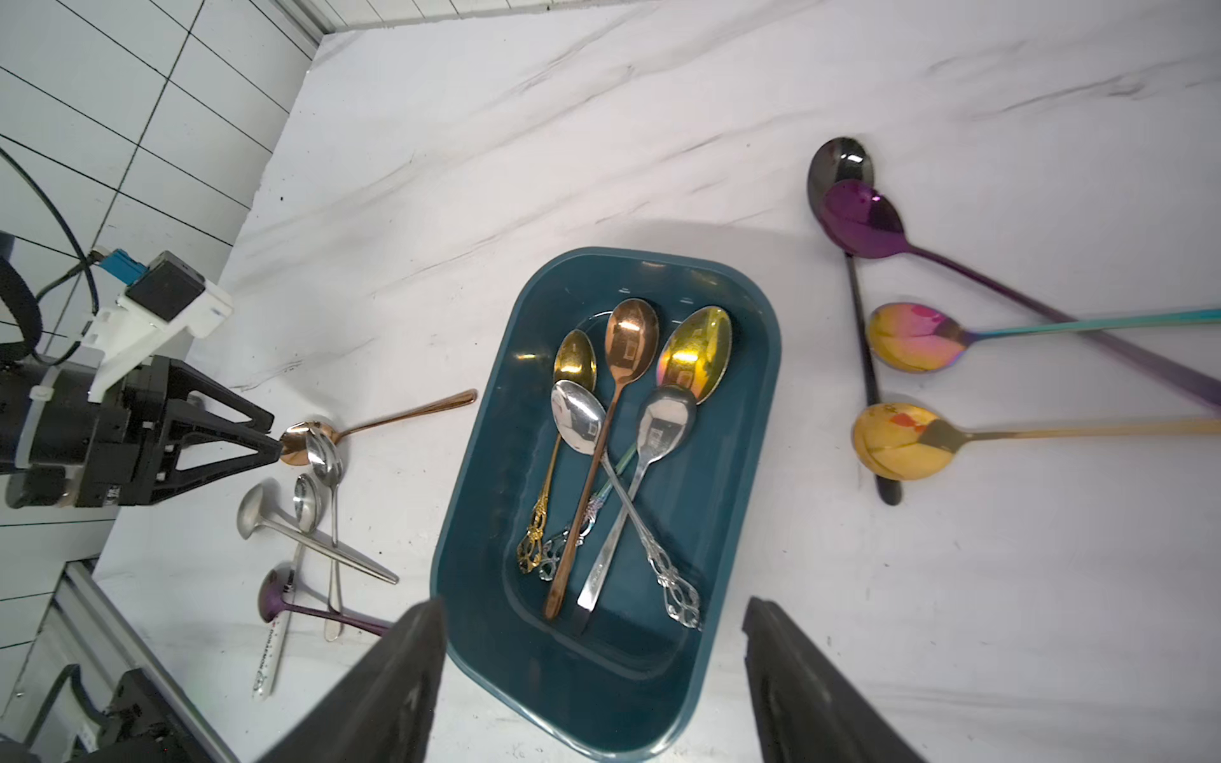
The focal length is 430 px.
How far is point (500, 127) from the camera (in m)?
0.416
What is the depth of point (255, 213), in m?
0.547
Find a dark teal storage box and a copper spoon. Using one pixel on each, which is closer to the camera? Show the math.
Dark teal storage box: pixel (596, 674), depth ≈ 25.8 cm
Copper spoon: pixel (397, 415), depth ≈ 38.4 cm
Compare the depths: 25.8 < 38.4
Closer: dark teal storage box
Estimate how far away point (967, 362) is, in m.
0.238
